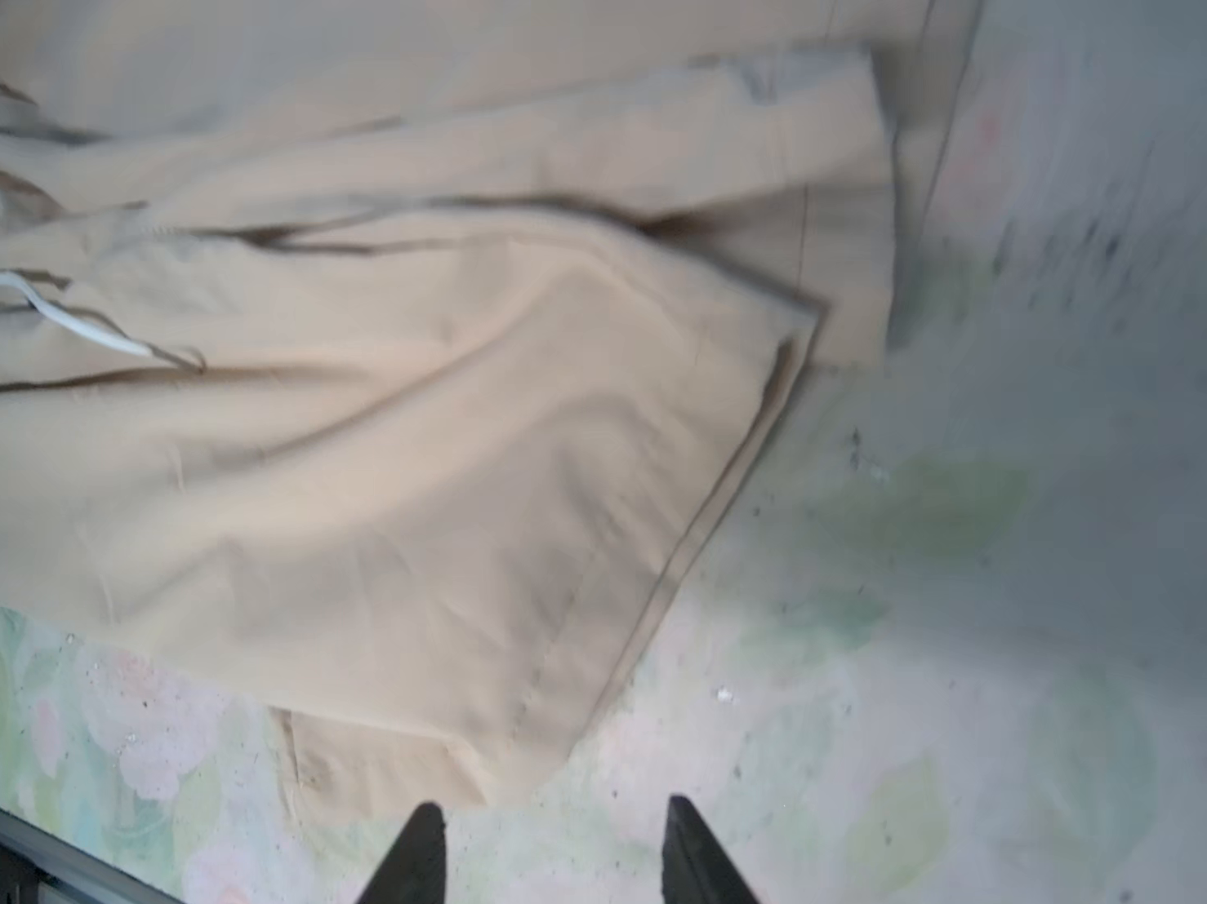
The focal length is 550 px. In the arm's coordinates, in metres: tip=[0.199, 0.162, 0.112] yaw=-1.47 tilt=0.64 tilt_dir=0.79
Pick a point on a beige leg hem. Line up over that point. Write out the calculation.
Beige leg hem: pixel (603, 678)
Going straight down, the gripper lands at: (663, 674)
Offset right in the picture ~ -0.021 m
Offset up in the picture ~ -0.004 m
Picture right, in the arm's axes = (cos(yaw), sin(yaw)) = (cos(-1.47), sin(-1.47)) = (0.101, -0.995)
Picture up, in the arm's axes = (-sin(yaw), cos(yaw)) = (0.995, 0.101)
Move = offset right * picture right + offset up * picture up = -0.021 * (0.101, -0.995) + (-0.004) * (0.995, 0.101) = (-0.006, 0.020) m
Target = tip + move = (0.199, 0.162) + (-0.006, 0.020) = (0.193, 0.182) m
Distance to move = sqrt((-0.006)**2 + 0.020**2) = 0.021 m
Lined up before the move (within 0.02 m)? 0.021 >= 0.02, so no
